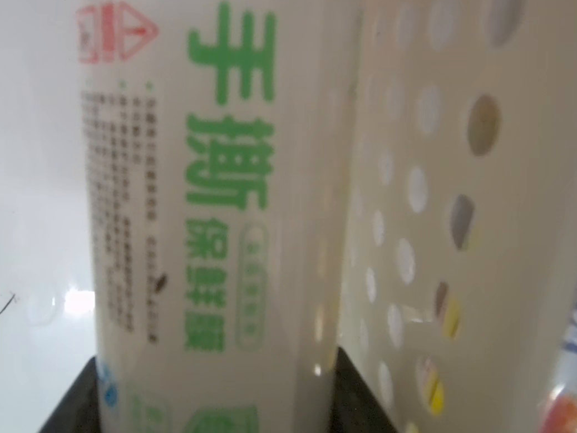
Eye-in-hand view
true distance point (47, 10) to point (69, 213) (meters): 0.07
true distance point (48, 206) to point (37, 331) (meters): 0.05
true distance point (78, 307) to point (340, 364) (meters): 0.11
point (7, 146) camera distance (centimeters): 12
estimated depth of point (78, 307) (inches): 6
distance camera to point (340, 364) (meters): 0.09
